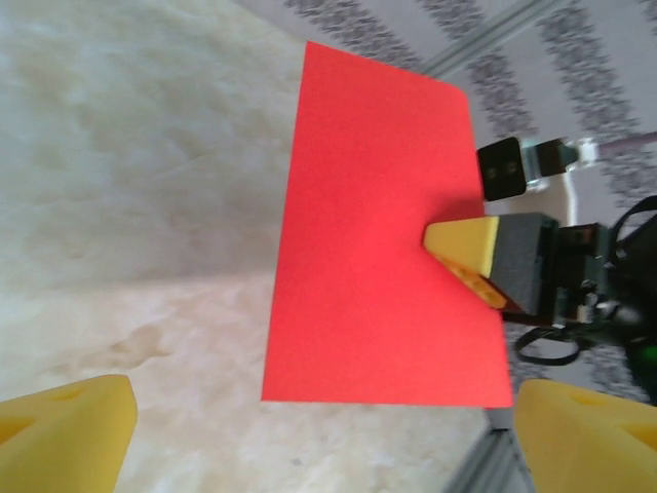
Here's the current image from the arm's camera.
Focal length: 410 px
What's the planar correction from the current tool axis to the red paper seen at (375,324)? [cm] 2.4 centimeters to the right / 4.5 centimeters down
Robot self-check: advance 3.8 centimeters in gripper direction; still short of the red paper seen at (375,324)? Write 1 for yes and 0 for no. 1
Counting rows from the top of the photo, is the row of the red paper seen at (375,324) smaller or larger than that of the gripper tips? smaller
